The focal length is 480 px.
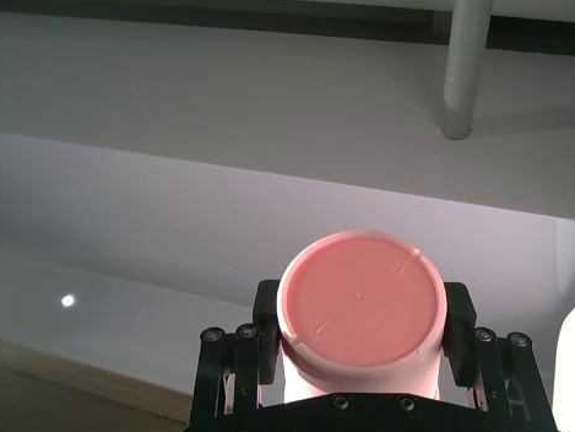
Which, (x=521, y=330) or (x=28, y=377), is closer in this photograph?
(x=521, y=330)

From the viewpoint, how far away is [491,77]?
0.81 metres

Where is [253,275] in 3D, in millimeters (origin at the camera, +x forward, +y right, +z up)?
(1042, -72, -128)

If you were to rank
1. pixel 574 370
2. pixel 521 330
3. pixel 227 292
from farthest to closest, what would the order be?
pixel 227 292, pixel 521 330, pixel 574 370

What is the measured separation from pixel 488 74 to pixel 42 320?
117.8 centimetres

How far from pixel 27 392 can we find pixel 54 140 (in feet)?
2.34

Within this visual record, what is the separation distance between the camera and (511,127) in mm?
732

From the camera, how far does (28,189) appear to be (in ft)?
3.46

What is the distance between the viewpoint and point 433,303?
0.15 m

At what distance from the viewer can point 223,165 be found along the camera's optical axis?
78.4 cm

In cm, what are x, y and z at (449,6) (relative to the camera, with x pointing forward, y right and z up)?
(83.3, 28.2, 36.4)

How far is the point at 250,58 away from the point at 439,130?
406 mm

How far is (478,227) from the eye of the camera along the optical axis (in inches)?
26.74

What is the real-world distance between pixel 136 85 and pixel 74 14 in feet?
1.21

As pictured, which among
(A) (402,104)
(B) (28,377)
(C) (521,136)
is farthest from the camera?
(B) (28,377)

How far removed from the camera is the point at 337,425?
10.6 cm

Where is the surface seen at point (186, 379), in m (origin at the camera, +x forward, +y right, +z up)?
(1.099, -0.226, -0.372)

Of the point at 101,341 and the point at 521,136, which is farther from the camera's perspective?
the point at 101,341

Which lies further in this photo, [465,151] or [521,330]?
[521,330]

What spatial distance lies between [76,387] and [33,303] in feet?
0.87

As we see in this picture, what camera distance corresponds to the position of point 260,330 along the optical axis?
0.506 ft

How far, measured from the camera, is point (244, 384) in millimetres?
132

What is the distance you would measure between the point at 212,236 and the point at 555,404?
665 millimetres
